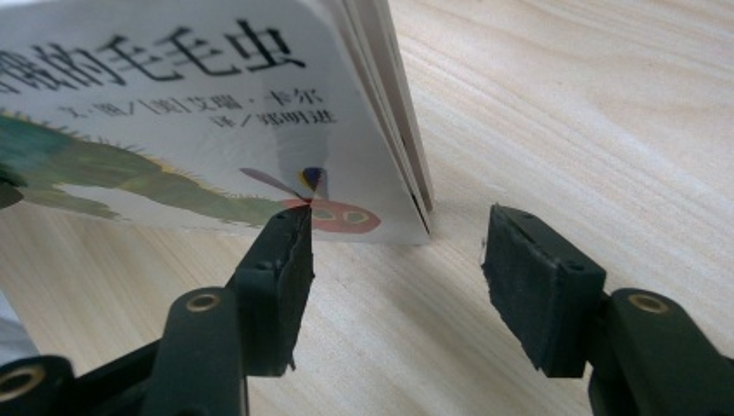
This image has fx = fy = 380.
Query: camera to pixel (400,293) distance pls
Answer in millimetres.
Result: 147 millimetres
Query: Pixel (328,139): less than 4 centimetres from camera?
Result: no
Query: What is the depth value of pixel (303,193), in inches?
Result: 4 inches
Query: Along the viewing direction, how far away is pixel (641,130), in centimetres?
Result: 14 centimetres
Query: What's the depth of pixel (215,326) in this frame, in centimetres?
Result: 6 centimetres
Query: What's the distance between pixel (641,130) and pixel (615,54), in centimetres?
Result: 3 centimetres
